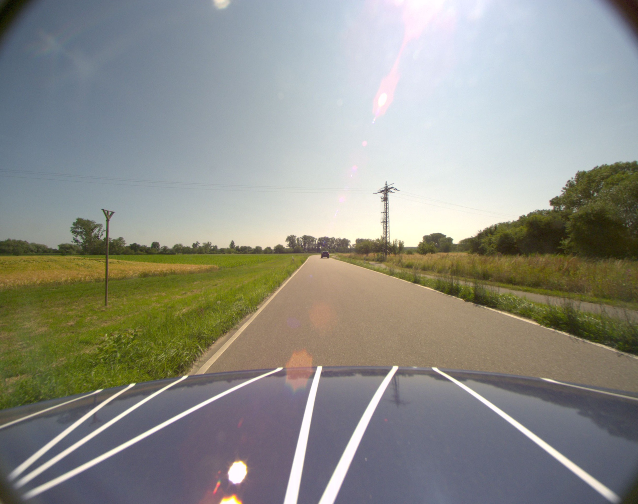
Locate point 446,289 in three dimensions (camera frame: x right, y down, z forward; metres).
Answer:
(4.40, 1.23, 7.83)

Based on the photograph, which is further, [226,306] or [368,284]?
[368,284]

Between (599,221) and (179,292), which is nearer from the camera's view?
(179,292)

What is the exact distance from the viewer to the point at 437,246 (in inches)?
2398

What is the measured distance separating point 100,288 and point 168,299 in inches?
257

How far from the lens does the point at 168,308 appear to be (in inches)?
346

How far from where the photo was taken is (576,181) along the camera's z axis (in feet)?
145

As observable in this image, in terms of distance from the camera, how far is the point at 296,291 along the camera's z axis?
372 inches

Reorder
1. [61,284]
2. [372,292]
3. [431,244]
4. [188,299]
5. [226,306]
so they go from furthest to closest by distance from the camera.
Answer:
1. [431,244]
2. [61,284]
3. [188,299]
4. [372,292]
5. [226,306]

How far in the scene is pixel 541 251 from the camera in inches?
1596

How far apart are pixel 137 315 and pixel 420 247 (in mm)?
63000

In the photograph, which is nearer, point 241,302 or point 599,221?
point 241,302

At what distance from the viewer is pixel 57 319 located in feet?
26.9

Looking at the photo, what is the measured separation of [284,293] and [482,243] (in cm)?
6139

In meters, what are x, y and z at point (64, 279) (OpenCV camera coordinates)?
(-16.83, 1.63, 14.73)

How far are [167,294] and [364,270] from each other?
13.7m

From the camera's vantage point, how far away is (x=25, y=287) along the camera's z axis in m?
13.1

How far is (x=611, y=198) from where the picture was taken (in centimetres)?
2952

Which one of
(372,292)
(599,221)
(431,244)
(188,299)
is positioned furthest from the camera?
(431,244)

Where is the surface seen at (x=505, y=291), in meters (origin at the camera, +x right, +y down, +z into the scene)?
(7.83, 1.56, 9.45)

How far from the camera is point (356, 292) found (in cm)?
889

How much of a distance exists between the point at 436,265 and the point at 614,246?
96.8 feet

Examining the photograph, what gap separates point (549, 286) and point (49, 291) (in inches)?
979
